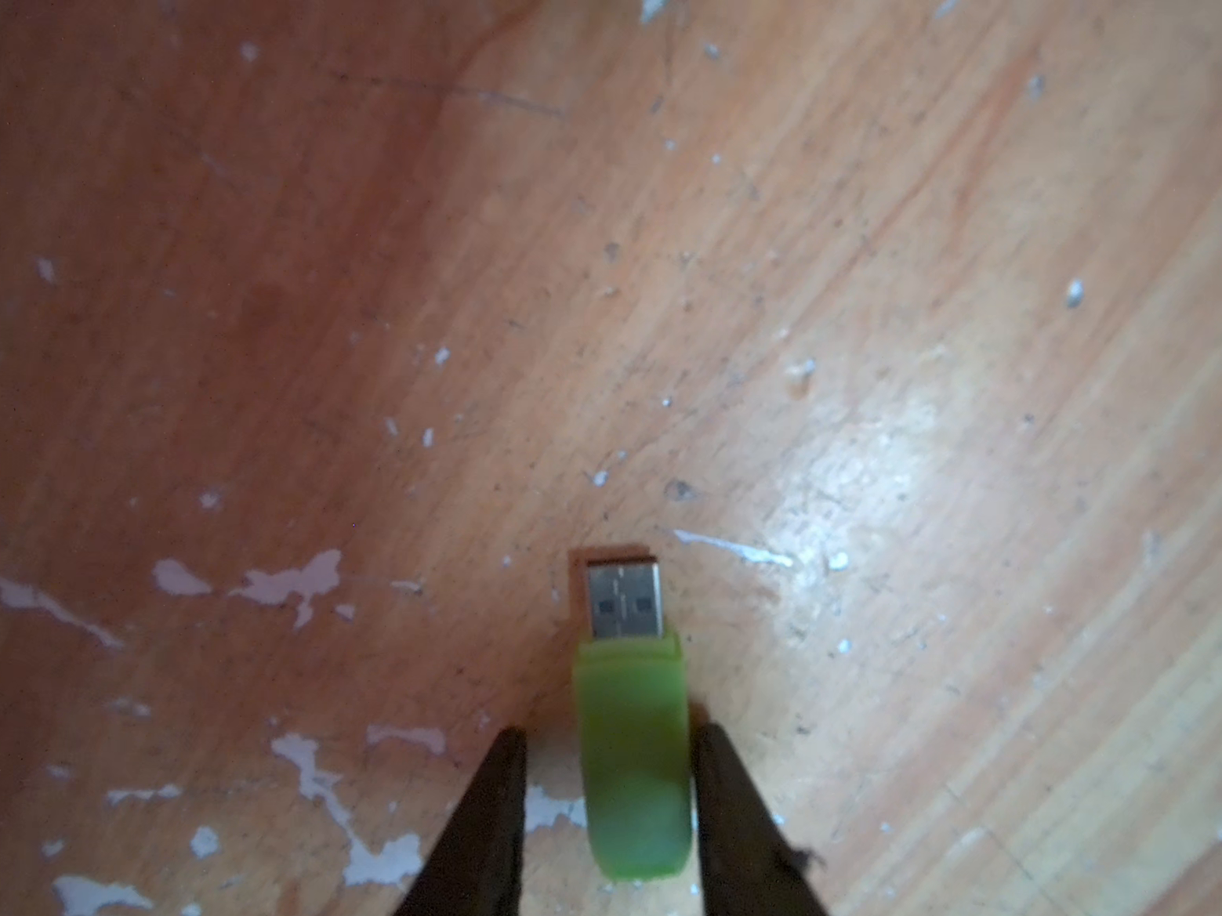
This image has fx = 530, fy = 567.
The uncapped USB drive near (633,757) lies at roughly 9 centimeters from the camera.
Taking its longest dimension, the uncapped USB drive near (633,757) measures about 5 centimeters.
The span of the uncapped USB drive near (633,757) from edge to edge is 2 centimeters.
